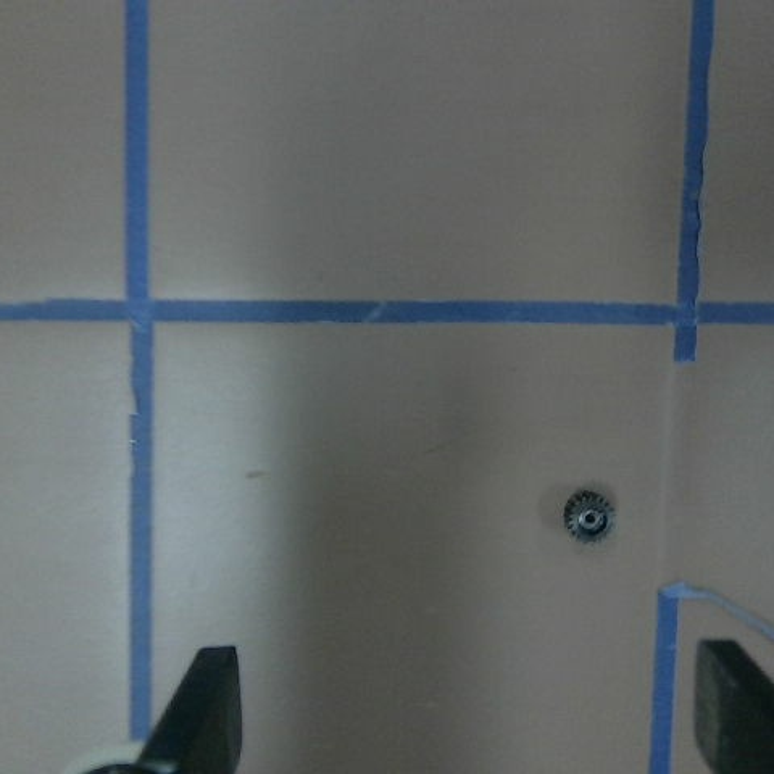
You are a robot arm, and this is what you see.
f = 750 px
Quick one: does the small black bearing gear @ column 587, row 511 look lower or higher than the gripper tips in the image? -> higher
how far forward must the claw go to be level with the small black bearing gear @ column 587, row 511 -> 0.19 metres
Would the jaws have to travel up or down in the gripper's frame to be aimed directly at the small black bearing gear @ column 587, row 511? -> down
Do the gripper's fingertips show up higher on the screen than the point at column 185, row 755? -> yes
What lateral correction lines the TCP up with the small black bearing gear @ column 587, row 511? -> right 0.08 metres
